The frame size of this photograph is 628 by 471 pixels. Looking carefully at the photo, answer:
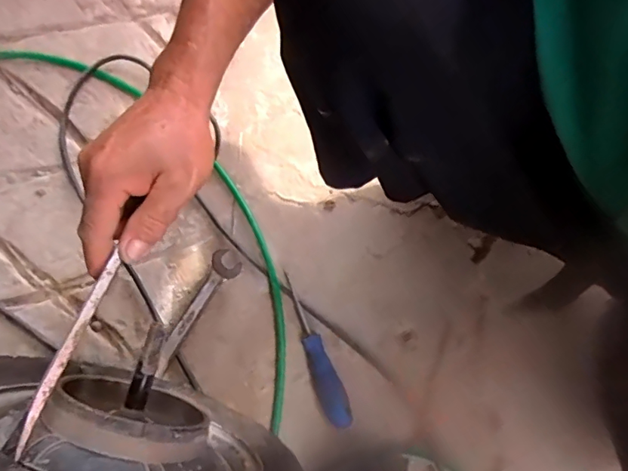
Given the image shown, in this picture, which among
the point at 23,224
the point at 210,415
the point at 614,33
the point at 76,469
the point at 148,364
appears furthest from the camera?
the point at 23,224

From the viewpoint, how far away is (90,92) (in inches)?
23.11

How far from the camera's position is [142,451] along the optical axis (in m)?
0.313

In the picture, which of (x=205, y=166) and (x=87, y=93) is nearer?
(x=205, y=166)

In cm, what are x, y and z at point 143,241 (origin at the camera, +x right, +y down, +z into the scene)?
(-11.6, 0.4, 31.8)

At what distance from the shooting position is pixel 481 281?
2.000 ft

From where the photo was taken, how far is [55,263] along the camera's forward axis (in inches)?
21.20

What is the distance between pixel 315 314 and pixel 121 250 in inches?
11.59

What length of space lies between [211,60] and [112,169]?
0.331 feet

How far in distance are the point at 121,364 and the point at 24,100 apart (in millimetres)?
350

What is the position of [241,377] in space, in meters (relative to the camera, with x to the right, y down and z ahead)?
(-0.083, 0.162, 0.543)

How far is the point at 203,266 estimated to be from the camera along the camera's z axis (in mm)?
575

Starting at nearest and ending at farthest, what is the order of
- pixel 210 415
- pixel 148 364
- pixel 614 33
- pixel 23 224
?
pixel 614 33 < pixel 148 364 < pixel 210 415 < pixel 23 224

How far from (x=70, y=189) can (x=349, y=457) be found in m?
0.444

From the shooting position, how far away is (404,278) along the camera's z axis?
1.966 feet

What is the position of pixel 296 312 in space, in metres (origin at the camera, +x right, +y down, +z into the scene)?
(-0.021, 0.089, 0.561)

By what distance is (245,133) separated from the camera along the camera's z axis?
0.626 meters

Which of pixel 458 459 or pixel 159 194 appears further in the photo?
pixel 458 459

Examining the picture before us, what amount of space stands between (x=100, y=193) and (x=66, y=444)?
16.4 cm

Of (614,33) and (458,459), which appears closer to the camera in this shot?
(614,33)

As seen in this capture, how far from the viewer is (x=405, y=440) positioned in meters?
0.547

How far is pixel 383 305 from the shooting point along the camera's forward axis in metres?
0.584

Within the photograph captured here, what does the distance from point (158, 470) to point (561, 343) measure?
52.1cm
